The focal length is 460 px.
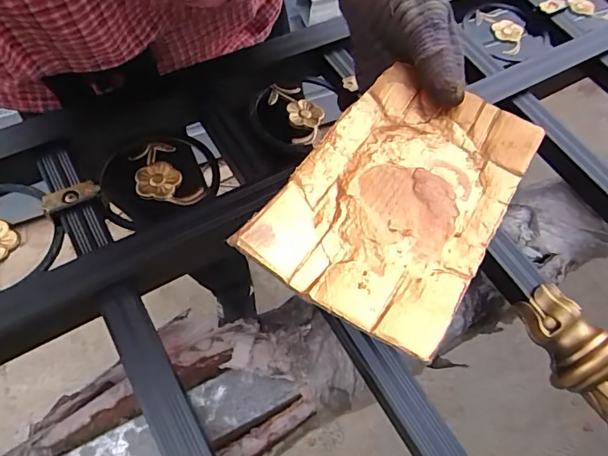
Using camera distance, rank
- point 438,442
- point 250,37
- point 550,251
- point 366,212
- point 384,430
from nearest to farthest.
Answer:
point 366,212, point 438,442, point 550,251, point 250,37, point 384,430

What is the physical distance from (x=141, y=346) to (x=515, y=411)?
988 millimetres

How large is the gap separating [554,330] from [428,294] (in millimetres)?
155

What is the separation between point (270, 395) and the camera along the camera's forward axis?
33.5cm

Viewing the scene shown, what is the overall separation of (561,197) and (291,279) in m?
0.316

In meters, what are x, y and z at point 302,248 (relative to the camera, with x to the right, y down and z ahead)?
(-0.001, 0.011, 0.240)

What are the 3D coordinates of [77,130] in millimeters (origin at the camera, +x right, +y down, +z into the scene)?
(-195, -85, 420)

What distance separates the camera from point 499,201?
0.258m

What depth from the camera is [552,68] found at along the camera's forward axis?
0.452m

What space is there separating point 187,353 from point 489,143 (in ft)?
0.829

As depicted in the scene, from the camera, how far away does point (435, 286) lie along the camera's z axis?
0.231 m

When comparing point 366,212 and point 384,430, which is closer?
point 366,212

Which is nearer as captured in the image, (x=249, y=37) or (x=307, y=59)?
(x=307, y=59)

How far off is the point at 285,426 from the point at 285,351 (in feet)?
0.166

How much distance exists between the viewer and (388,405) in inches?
12.26

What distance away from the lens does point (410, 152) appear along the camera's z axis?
27.5 cm

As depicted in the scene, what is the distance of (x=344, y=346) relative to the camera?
1.119 feet

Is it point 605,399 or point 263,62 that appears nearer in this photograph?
point 605,399

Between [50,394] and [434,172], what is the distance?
96.1 cm

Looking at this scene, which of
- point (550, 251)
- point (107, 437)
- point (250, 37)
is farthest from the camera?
point (250, 37)

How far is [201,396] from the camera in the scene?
13.07 inches

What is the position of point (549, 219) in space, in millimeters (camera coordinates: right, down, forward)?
(225, -8, 407)

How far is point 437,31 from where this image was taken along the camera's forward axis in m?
0.272
